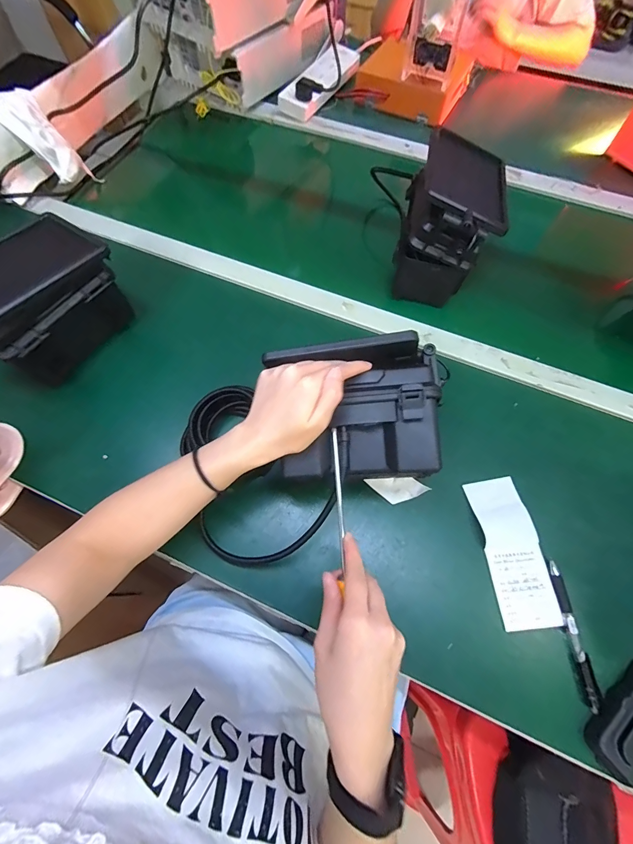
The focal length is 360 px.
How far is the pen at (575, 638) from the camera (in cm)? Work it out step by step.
Edges: (547, 561), (598, 712)
Physical size across the line of sight ≈ 17.3 cm
Size in pixels = sqrt((598 - 547)^2 + (712 - 561)^2) = 159 px
Distance = focal length * physical size / size in pixels = 360 * 17.3 / 159 = 39.2 cm
